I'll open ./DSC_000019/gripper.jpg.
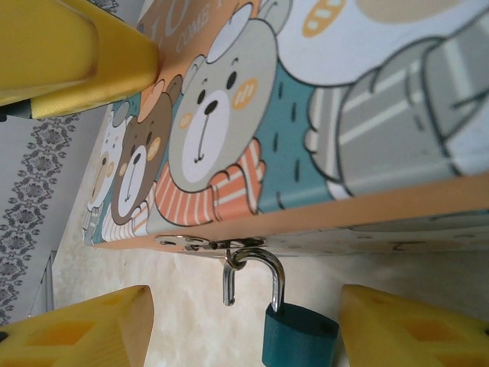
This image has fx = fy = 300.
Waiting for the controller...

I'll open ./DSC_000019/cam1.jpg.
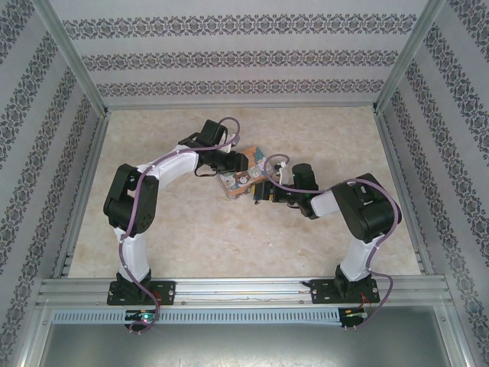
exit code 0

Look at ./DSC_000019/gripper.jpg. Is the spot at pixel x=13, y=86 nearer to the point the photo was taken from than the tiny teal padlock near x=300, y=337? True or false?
True

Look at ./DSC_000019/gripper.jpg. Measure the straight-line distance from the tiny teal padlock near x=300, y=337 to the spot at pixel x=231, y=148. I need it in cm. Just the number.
6.8

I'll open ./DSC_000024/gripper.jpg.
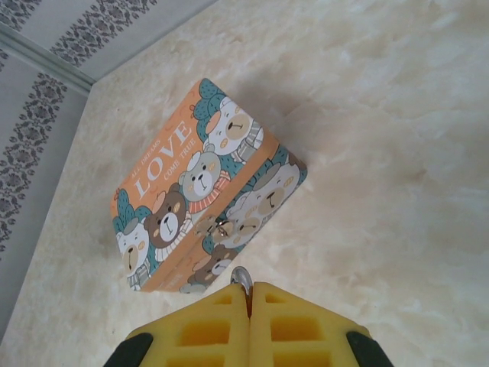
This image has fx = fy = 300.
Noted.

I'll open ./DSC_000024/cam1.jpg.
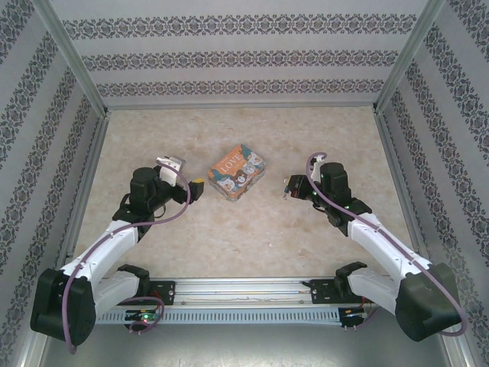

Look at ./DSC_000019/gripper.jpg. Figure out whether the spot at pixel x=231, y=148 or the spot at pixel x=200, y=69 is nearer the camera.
spot at pixel x=231, y=148

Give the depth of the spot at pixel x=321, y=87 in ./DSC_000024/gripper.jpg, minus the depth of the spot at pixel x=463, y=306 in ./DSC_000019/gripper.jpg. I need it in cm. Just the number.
20.7

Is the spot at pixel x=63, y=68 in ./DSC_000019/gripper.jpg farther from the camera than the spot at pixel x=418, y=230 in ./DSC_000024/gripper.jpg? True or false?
False

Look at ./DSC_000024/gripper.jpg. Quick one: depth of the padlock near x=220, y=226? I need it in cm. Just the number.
24.7

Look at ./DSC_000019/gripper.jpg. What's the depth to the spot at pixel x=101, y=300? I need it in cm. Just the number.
8.0

